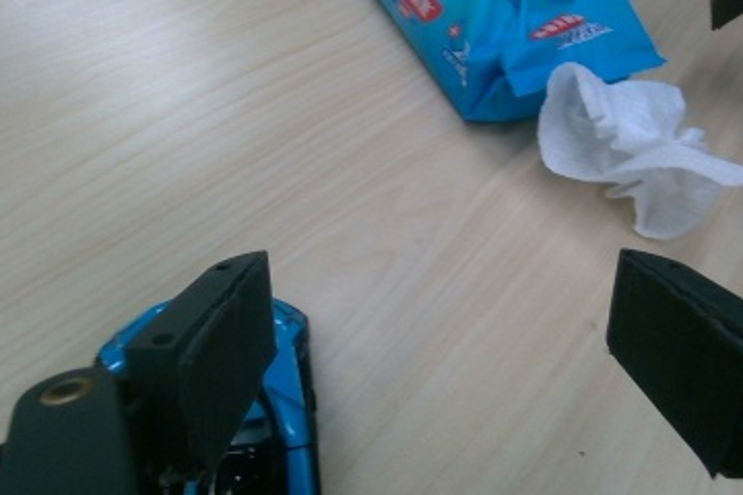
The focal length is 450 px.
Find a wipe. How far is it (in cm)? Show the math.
Position in the image: (616, 139)
Endpoints: (550, 83), (712, 200)
Size in the image = √((712 - 550)² + (200 - 83)²) = 200 px
Physical size ≈ 9.4 cm
Depth = focal length × physical size / size in the image = 450 × 9.4 / 200 = 21.1 cm
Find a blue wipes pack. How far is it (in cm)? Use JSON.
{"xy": [490, 46], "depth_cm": 22.1}
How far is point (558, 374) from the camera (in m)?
0.184
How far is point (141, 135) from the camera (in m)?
0.215
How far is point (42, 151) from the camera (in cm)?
20.2
